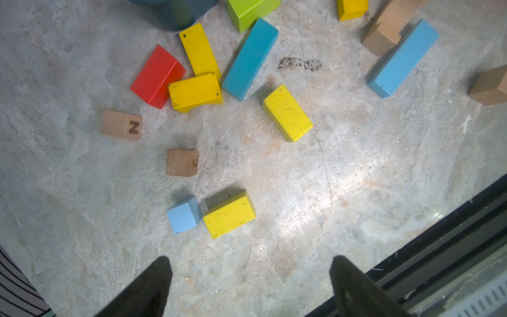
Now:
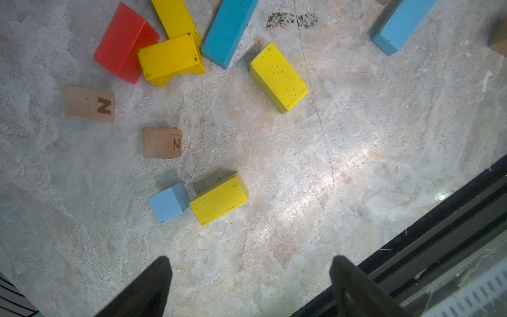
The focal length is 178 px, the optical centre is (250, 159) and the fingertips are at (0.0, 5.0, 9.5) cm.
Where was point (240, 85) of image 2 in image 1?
[252, 115]
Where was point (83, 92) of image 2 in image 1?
[118, 116]
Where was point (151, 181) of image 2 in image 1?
[168, 194]
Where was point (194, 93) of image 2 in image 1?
[212, 120]
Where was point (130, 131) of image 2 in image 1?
[153, 149]
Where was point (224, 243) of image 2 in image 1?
[230, 255]
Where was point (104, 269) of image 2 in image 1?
[118, 273]
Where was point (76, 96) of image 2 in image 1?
[112, 118]
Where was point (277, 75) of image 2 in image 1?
[285, 111]
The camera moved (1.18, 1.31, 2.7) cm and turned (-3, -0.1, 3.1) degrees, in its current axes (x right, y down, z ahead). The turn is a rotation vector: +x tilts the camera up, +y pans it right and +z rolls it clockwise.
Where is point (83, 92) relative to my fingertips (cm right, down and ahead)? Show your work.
Match in image 1: (118, 116)
Lens distortion: small
Without the rotation = (118, 116) rotated by (3, 0.1, -3.1) degrees = (114, 113)
Shift in x = 114 − 83 = 31 px
Pixels from centre = 114 − 250 = -136 px
Depth = (focal length × move right − pixels from centre × move ahead) ÷ shift = (178 × 1.18 − (-136) × 2.7) ÷ 31 = (210.04 − (-367.2)) ÷ 31 = 577.24 ÷ 31 = 18.6 cm
Right of the camera ≈ -17.6 cm
Down from the camera ≈ -6.6 cm
From the fingertips = (right, down, depth) − fingertips = (-17.6, -6.6, 18.6) − (0.0, 5.0, 9.5) = (-17.6, -11.6, 9.1) cm
Between the fingers? no
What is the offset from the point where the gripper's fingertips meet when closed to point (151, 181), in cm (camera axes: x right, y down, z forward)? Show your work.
Match in image 1: (168, 194)
Lens distortion: small
Without the rotation = (168, 194) rotated by (3, 0.1, -3.1) degrees = (171, 189)
Shift in x = 171 − 151 = 20 px
Pixels from centre = 171 − 250 = -79 px
Depth = (focal length × move right − pixels from centre × move ahead) ÷ shift = (178 × 1.18 − (-79) × 2.7) ÷ 20 = (210.04 − (-213.3)) ÷ 20 = 423.34 ÷ 20 = 21.2 cm
Right of the camera ≈ -11.9 cm
Down from the camera ≈ 2.4 cm
From the fingertips = (right, down, depth) − fingertips = (-11.9, 2.4, 21.2) − (0.0, 5.0, 9.5) = (-11.9, -2.6, 11.7) cm
Between the fingers? no
